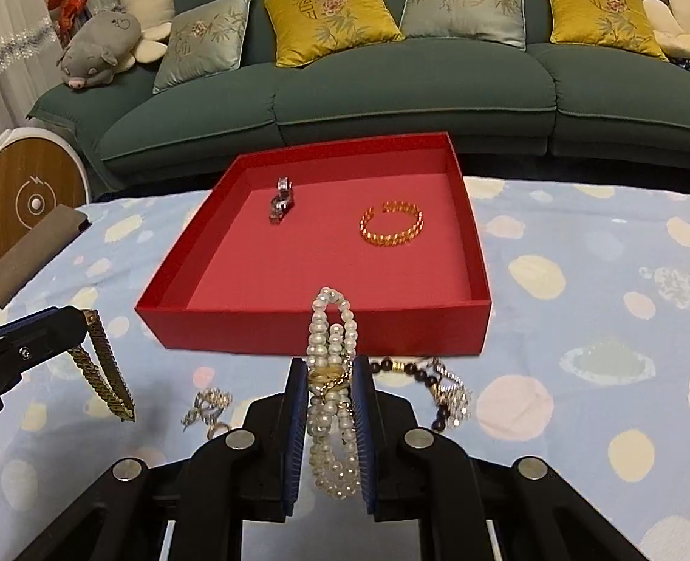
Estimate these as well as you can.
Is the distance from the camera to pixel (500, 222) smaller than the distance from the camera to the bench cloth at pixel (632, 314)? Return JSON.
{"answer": false}
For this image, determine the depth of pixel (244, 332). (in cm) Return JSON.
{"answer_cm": 23.7}
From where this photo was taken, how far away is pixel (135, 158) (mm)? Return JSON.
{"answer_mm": 1024}
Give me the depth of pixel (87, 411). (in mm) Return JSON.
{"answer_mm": 236}
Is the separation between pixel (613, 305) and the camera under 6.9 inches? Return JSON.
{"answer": false}
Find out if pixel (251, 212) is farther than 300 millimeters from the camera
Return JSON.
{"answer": true}
